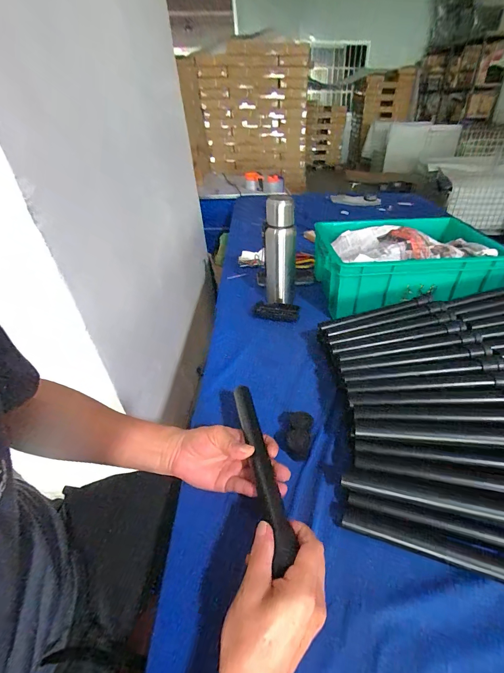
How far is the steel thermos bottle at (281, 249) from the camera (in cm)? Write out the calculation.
Endpoints: (279, 195), (279, 304)
Actual span ≈ 26.2 cm
Span in the image = 304 − 195 = 109 px
Focal length ≈ 320 px
Depth = focal length × actual span / span in the image = 320 × 26.2 / 109 = 76.9 cm
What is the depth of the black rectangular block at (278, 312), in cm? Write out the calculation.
Endpoints: (252, 310), (299, 314)
Actual span ≈ 11.4 cm
Span in the image = √((299 − 252)² + (314 − 310)²) = 47 px
Depth = focal length × actual span / span in the image = 320 × 11.4 / 47 = 77.6 cm
